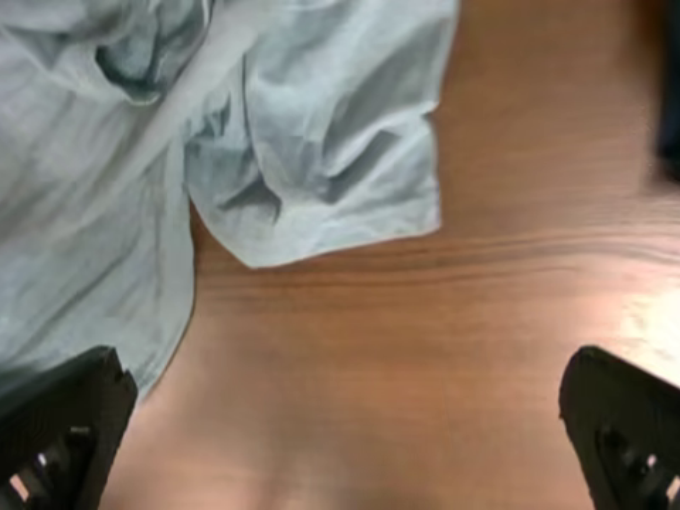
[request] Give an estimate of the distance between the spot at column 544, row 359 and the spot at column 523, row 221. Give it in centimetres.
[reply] about 9.0 centimetres
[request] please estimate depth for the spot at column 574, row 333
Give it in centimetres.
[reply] about 26.1 centimetres
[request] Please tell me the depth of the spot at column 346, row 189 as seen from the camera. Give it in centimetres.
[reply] about 23.8 centimetres
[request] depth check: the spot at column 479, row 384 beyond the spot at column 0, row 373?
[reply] no
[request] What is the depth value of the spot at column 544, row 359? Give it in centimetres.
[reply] about 27.3 centimetres
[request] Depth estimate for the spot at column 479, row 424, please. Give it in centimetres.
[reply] about 30.6 centimetres
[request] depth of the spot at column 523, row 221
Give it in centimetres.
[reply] about 24.0 centimetres
